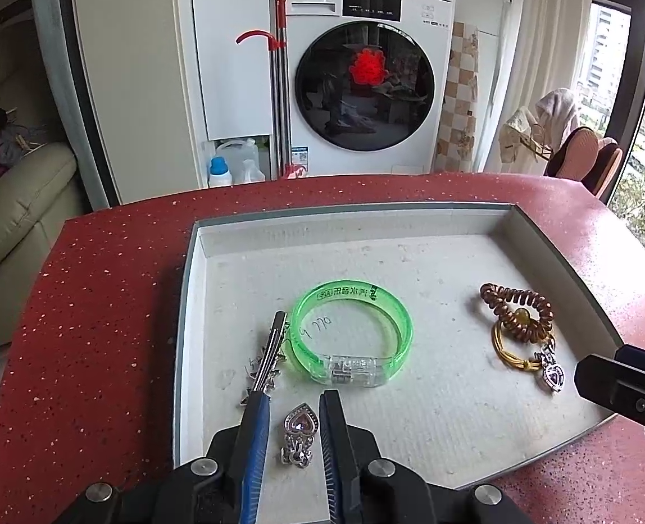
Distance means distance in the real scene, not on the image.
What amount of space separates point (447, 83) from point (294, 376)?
1.343 m

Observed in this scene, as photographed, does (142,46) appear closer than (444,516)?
No

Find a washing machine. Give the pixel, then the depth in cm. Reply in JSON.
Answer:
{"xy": [364, 81], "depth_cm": 107.3}

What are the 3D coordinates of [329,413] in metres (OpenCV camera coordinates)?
(0.003, 0.046, 0.099)

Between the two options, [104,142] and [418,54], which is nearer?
[104,142]

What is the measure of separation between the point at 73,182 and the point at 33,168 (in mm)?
204

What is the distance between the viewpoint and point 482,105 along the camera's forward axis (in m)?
1.293

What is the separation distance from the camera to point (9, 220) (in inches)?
19.87

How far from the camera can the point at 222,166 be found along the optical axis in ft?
3.613

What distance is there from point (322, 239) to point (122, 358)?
0.177 meters

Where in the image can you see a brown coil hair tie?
(516,308)

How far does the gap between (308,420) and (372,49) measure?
46.13 inches

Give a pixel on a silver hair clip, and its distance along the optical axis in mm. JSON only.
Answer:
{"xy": [266, 359], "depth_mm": 189}

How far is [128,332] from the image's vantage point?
8.42 inches

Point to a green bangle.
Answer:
[351,336]

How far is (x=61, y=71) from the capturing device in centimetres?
61.0

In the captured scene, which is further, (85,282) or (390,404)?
(85,282)

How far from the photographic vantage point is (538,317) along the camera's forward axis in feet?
0.750

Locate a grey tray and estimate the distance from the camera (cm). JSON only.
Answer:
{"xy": [189, 322], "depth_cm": 19.5}

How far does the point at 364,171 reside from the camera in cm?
131.4

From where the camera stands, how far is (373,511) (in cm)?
6.1

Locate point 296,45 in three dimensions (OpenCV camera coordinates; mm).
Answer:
(-68, -704, 957)
